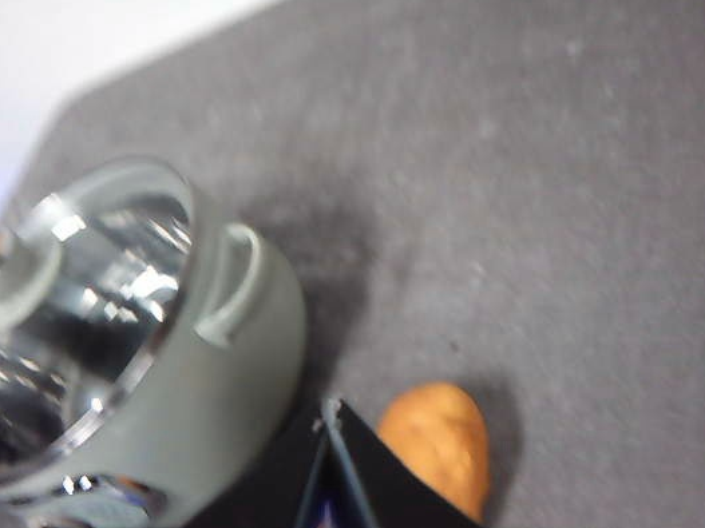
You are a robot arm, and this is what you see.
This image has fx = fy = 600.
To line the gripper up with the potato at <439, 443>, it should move 56 millimetres to the right and 105 millimetres down.
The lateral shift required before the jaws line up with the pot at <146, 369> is 97 millimetres to the left.
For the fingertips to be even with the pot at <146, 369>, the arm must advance 171 millimetres.
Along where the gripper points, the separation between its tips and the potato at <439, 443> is 142 millimetres.
